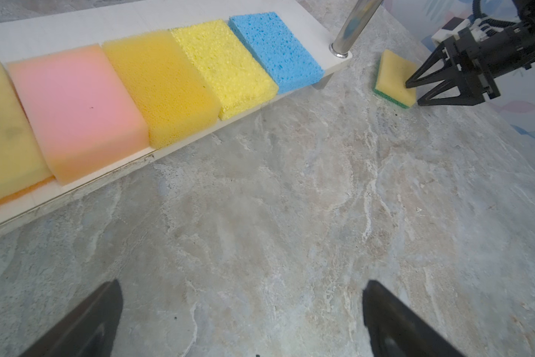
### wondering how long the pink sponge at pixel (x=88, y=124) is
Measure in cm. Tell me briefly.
10.3 centimetres or so.

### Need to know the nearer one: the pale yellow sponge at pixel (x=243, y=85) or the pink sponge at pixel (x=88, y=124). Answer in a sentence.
The pink sponge is closest.

